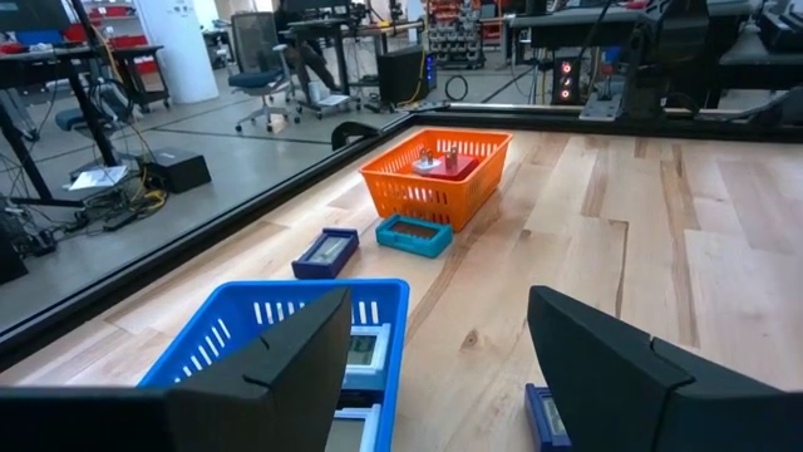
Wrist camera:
If the blue basket seen at x=232, y=318 is the reference, is the orange basket seen at x=439, y=201 farther from the camera or closer?
farther

If the blue basket seen at x=232, y=318 stays put, must the gripper move to the right to align with it?
no

To reach the orange basket seen at x=439, y=201, which vertical direction in the picture must the blue basket seen at x=232, y=318 travel?
up

